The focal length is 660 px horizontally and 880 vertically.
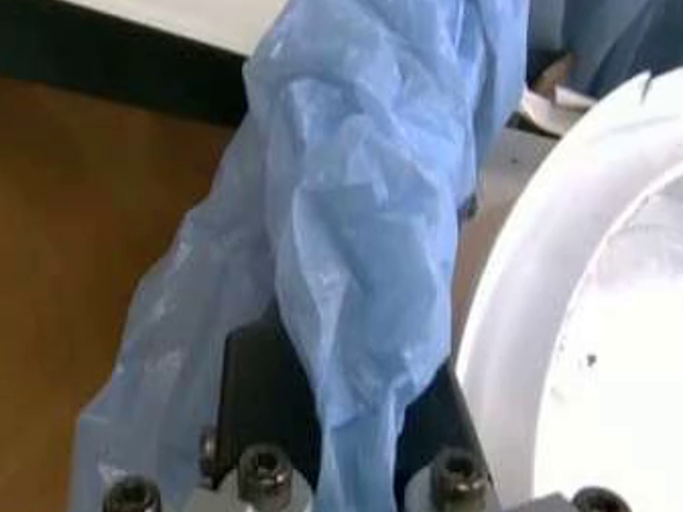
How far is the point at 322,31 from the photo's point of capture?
12.1cm

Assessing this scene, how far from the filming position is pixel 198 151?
1172 mm

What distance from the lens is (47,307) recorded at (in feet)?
2.99

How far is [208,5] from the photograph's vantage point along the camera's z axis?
0.583ft

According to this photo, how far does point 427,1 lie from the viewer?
12.5 centimetres

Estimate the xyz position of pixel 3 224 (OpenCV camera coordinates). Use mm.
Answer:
(-498, -36, 921)

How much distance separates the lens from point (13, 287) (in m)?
0.89

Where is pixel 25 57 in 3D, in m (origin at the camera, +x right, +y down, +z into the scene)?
(-0.087, -0.041, 0.175)

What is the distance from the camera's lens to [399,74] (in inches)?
4.79

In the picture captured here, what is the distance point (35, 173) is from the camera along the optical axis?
98.1cm

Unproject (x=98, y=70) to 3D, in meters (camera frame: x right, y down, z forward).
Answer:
(-0.070, -0.040, 0.185)

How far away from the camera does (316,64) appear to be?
120 mm
